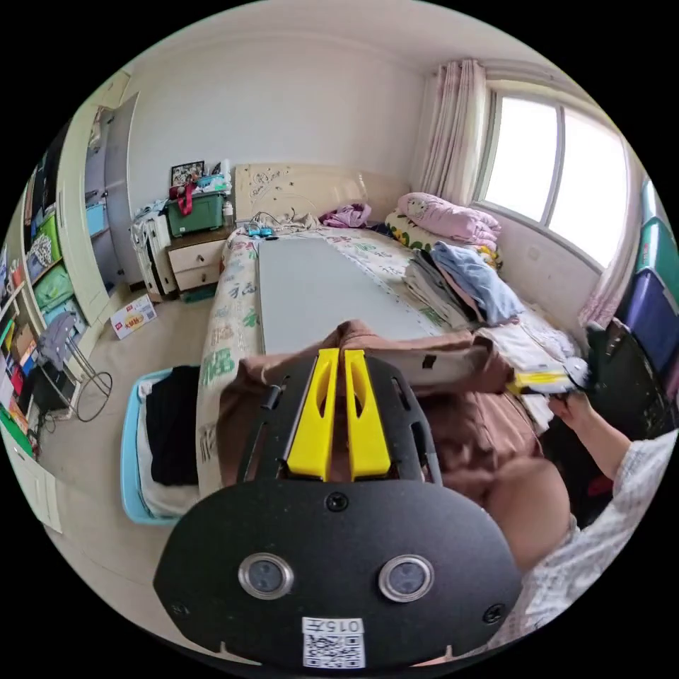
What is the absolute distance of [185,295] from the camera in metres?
1.445

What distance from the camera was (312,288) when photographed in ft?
2.487

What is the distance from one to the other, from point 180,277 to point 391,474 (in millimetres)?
2035

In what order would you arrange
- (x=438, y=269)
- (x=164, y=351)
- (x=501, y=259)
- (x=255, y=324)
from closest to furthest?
1. (x=255, y=324)
2. (x=438, y=269)
3. (x=164, y=351)
4. (x=501, y=259)

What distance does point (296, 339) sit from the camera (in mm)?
524

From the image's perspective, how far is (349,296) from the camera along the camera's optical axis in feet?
2.421

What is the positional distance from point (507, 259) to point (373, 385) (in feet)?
7.080

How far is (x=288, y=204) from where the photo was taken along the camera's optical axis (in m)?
1.727

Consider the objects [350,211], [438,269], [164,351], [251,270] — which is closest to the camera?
[438,269]

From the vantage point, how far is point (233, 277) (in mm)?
829

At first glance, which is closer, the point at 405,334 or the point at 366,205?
the point at 405,334

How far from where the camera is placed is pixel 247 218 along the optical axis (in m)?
1.656

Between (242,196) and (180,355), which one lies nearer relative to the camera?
(180,355)

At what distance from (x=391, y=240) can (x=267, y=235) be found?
3.619ft

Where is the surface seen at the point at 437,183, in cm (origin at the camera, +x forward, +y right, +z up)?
(163.3, 108.0, 184.4)

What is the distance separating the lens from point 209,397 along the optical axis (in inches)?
14.89

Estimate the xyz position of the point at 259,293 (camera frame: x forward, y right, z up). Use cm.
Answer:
(70.8, -32.0, 20.4)

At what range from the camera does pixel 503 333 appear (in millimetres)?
604

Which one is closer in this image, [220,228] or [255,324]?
[255,324]

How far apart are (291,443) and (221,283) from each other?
0.962m

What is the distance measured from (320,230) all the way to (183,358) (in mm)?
1533

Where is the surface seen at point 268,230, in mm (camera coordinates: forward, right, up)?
(1400, -607, 946)

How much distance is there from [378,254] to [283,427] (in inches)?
53.63
